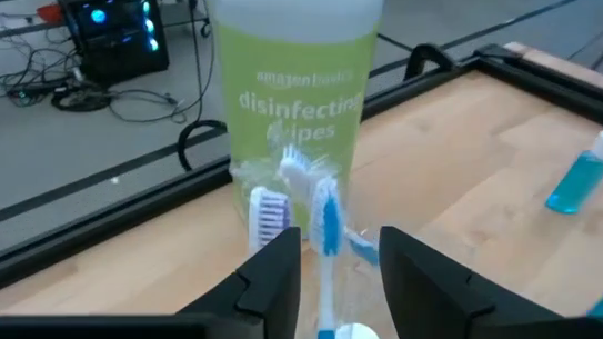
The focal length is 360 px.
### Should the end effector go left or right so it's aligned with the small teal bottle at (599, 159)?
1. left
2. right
2.

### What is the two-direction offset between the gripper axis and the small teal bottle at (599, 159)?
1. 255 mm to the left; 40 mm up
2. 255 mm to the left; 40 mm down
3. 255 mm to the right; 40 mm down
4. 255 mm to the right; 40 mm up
3.

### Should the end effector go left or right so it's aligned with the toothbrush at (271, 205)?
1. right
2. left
2.

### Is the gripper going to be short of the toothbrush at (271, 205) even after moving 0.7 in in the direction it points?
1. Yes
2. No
1.

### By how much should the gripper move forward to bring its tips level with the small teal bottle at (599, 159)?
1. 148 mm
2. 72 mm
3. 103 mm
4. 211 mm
4.

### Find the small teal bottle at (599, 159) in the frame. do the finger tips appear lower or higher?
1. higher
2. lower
2.

